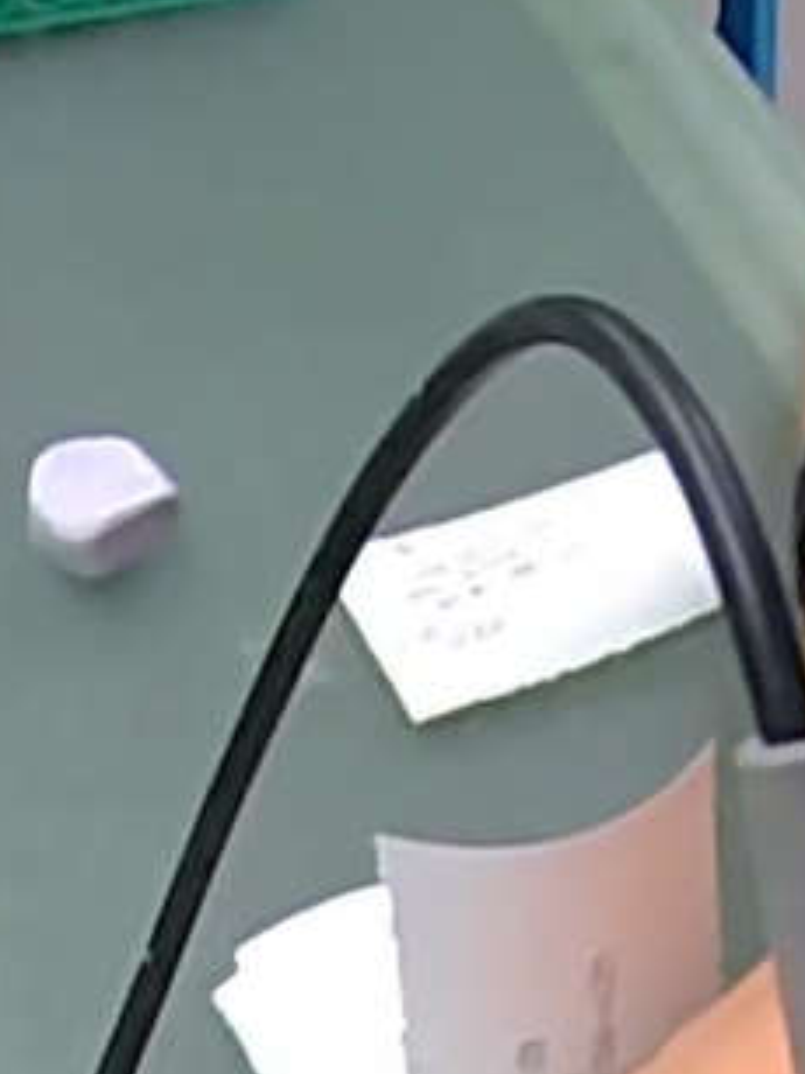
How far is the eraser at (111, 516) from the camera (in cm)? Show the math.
Edges: (27, 507), (178, 507)
Real span ≈ 2.3 cm
Span in the image = 178 − 27 = 151 px
Focal length ≈ 2310 px
Depth = focal length × real span / span in the image = 2310 × 2.3 / 151 = 35.2 cm
